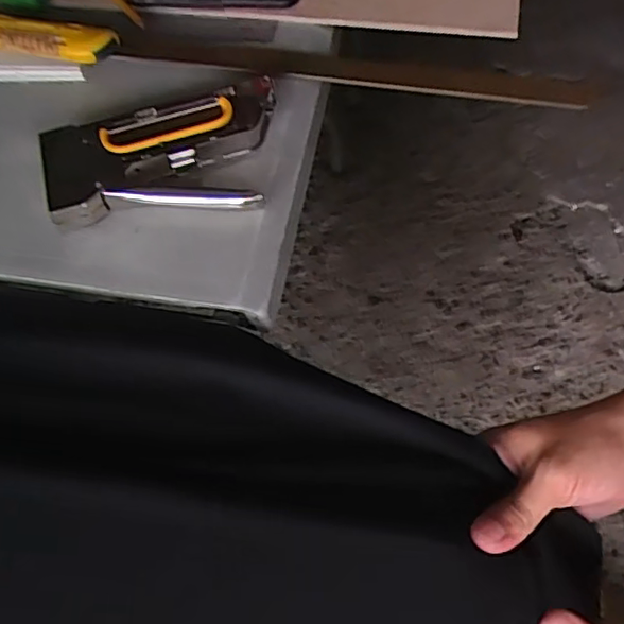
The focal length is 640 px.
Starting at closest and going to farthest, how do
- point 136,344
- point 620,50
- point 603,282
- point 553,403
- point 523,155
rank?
point 136,344, point 553,403, point 603,282, point 523,155, point 620,50

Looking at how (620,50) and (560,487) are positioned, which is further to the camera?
(620,50)

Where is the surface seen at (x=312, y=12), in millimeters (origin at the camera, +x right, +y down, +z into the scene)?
(0, -253, 543)

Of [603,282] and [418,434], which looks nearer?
[418,434]

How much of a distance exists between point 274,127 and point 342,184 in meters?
0.949

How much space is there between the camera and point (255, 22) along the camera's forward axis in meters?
0.542

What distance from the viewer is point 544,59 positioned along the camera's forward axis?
4.937ft

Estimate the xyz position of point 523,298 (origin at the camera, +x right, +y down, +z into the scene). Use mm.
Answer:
(406, -25, 1234)

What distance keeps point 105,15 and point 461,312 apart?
0.844 meters

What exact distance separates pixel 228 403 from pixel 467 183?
1133 millimetres

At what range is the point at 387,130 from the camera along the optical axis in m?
1.337

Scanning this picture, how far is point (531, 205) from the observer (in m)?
1.352

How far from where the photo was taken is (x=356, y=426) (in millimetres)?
370

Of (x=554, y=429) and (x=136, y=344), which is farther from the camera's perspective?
(x=136, y=344)

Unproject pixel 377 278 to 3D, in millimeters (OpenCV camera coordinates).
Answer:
(128, -66, 1263)

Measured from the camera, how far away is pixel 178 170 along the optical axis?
45.9 cm

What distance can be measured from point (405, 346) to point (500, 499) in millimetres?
843

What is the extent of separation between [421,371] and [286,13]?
2.469 ft

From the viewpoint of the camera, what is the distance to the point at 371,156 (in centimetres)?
138.5

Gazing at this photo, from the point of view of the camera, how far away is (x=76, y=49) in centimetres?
51.1

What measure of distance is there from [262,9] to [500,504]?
1.417 feet

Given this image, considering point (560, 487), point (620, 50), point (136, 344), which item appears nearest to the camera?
point (560, 487)

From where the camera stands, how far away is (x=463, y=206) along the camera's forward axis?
134.9 centimetres
